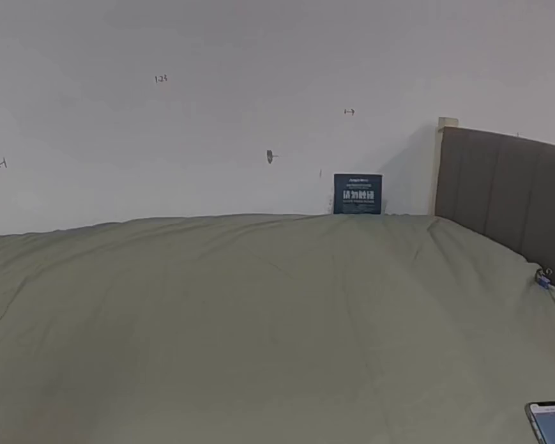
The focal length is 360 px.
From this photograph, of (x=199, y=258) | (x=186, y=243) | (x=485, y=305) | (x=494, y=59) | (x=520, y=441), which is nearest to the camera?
(x=520, y=441)

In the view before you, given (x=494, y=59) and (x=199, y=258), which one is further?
(x=494, y=59)

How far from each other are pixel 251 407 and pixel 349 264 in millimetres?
453

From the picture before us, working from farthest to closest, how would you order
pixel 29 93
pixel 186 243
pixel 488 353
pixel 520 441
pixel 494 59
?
1. pixel 494 59
2. pixel 29 93
3. pixel 186 243
4. pixel 488 353
5. pixel 520 441

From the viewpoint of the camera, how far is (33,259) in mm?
820

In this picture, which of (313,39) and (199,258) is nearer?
(199,258)

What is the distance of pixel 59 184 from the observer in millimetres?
1172

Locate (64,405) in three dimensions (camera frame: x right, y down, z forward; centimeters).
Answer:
(-26.0, 21.6, 34.8)

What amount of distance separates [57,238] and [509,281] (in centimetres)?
120.9

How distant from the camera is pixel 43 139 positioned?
3.679 ft

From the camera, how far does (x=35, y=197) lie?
1.168 meters

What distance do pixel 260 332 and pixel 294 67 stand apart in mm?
952

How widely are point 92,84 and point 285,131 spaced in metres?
0.678

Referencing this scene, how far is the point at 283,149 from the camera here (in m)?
1.246

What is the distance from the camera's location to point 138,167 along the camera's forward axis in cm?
119.9

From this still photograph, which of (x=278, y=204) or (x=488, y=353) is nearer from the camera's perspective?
(x=488, y=353)

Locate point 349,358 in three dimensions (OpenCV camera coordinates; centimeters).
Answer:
(10.2, 18.1, 46.7)

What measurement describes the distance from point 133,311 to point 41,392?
8.81 inches

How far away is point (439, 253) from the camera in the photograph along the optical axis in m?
0.824

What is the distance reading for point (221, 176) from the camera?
1247mm

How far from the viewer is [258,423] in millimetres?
351

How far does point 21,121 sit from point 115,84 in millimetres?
389

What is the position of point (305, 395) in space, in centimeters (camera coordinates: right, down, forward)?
(3.8, 20.4, 39.9)
